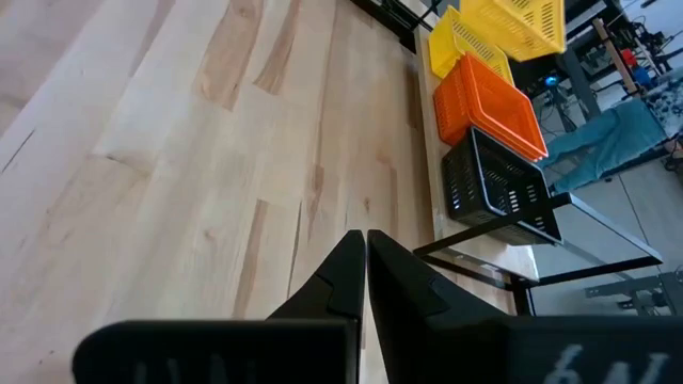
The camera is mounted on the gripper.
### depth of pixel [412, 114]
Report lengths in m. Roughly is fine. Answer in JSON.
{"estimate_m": 0.54}

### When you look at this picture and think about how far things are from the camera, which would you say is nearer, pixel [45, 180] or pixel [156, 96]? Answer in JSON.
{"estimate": "pixel [45, 180]"}

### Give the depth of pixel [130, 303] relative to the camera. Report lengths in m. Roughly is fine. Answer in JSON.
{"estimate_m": 0.23}

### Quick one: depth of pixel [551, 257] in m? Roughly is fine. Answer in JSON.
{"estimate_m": 2.41}

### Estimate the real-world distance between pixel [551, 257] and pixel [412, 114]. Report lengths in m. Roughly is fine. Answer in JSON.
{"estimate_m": 2.40}

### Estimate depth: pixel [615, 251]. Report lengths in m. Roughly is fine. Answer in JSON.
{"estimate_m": 3.18}

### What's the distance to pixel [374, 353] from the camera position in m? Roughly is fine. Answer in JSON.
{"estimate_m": 0.33}

